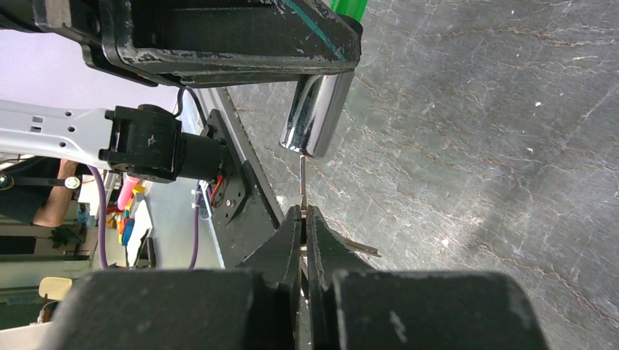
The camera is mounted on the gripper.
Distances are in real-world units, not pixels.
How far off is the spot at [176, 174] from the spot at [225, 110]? 14.6 cm.
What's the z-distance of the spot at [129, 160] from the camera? 35.3 cm.
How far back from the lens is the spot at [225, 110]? 50.0 cm.
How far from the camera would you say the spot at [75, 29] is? 9.1 cm.
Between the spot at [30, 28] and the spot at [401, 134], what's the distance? 21.9 cm.
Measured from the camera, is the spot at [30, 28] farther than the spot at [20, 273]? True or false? False.
